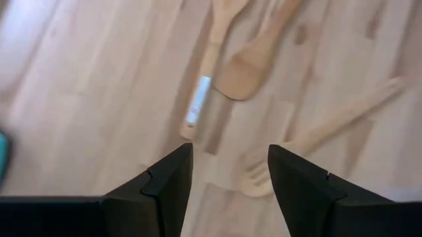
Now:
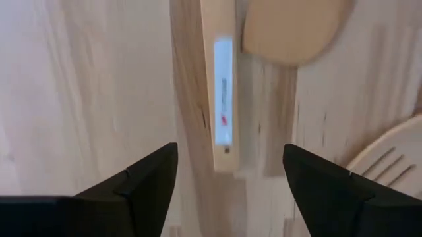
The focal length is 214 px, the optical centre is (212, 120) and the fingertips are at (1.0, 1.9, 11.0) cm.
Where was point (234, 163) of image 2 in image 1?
[192, 136]
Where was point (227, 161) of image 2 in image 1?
[189, 132]
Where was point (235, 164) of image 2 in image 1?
[192, 136]
